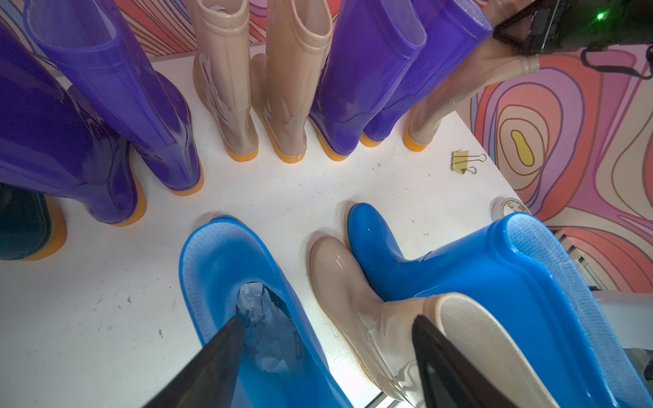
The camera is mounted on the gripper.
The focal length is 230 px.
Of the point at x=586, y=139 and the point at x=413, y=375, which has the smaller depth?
point at x=413, y=375

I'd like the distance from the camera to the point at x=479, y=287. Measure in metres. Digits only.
0.212

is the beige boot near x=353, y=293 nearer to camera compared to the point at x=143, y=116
No

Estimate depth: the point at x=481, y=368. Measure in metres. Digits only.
0.168

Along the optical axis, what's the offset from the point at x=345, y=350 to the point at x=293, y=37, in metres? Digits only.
-0.137

